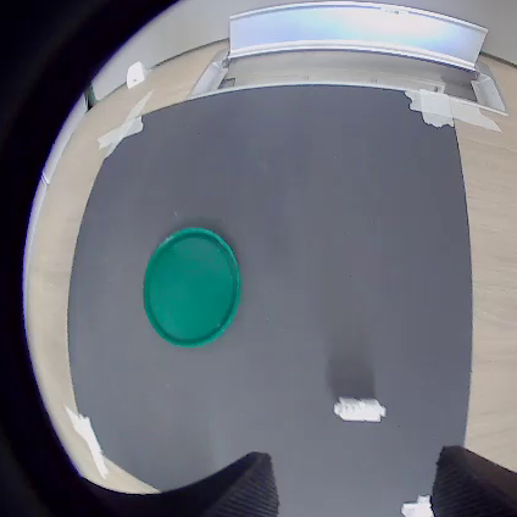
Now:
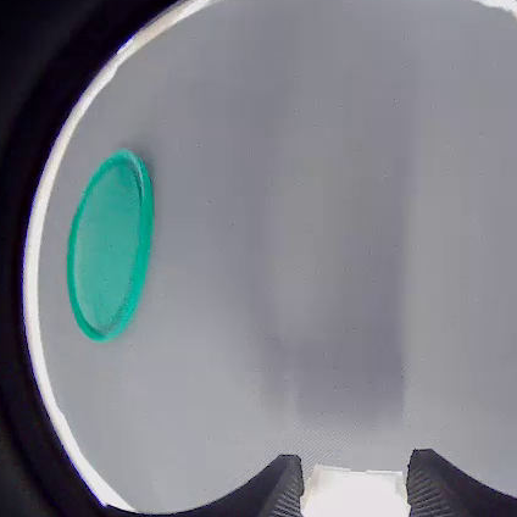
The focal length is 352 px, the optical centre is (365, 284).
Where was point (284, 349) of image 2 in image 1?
[320, 344]
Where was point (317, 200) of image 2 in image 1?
[335, 277]
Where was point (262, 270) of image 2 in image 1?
[310, 308]
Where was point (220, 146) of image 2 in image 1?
[281, 243]
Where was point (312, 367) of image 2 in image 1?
[333, 352]
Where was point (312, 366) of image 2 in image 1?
[333, 351]
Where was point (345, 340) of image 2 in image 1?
[348, 339]
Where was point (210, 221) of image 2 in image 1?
[280, 283]
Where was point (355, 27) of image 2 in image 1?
[349, 166]
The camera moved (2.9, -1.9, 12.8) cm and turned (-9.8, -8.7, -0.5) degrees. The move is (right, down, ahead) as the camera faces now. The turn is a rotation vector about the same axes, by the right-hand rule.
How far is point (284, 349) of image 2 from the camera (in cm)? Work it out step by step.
Same point in image 1: (320, 344)
Lens distortion: small
Corrected for the turn = (320, 344) rotated by (9.8, 8.7, 0.5) degrees = (374, 283)
Shift in x = 374 - 284 = 90 px
Pixels from centre = 374 - 365 = 9 px
Depth = (focal length × move right - pixels from centre × move ahead) / shift = (352 × 2.9 - 9 × 12.8) / 90 = (1020.8 - 115.2) / 90 = 905.6 / 90 = 10.1 cm
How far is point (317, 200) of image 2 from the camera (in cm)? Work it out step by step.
Same point in image 1: (335, 277)
Lens distortion: small
Corrected for the turn = (335, 277) rotated by (9.8, 8.7, 0.5) degrees = (389, 216)
Shift in x = 389 - 317 = 72 px
Pixels from centre = 389 - 365 = 24 px
Depth = (focal length × move right - pixels from centre × move ahead) / shift = (352 × 2.9 - 24 × 12.8) / 72 = (1020.8 - 307.2) / 72 = 713.6 / 72 = 9.9 cm
